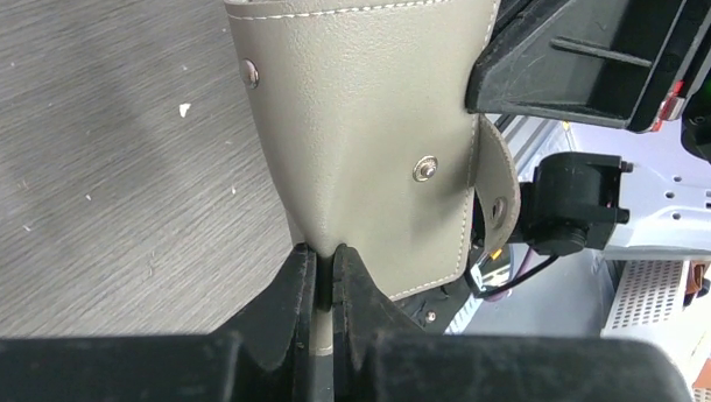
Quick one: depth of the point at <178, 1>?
around 12.7 inches

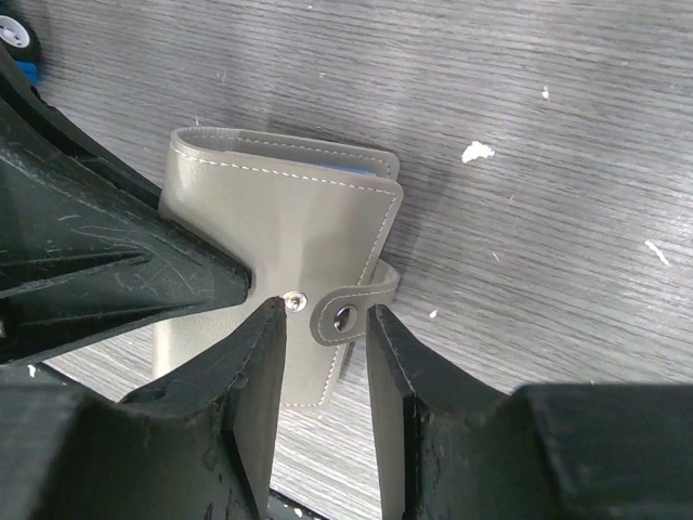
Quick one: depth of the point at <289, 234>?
around 6.0 inches

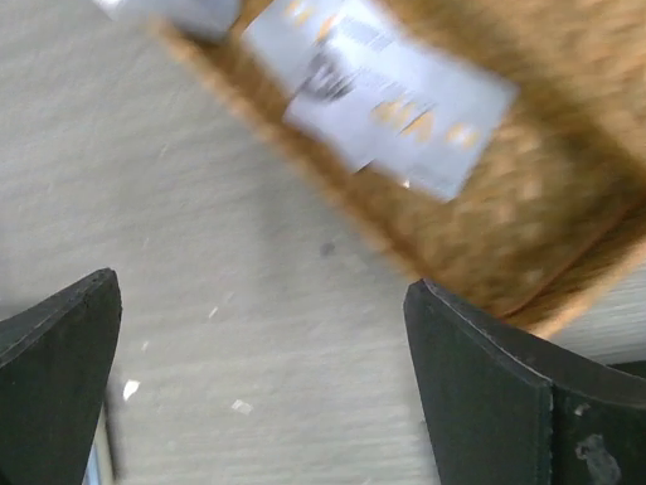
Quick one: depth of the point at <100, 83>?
around 10.9 inches

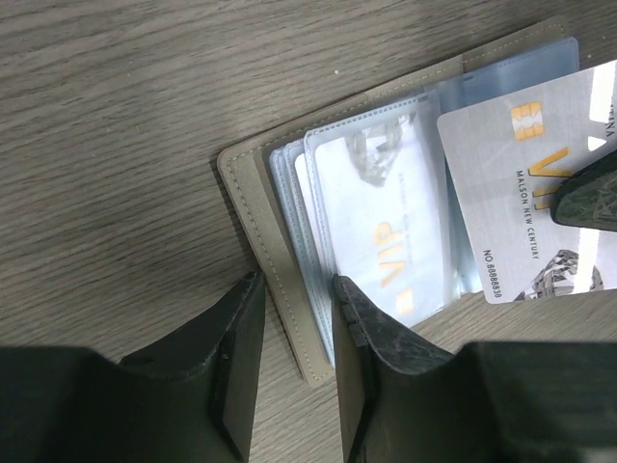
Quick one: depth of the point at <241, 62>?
around 5.1 inches

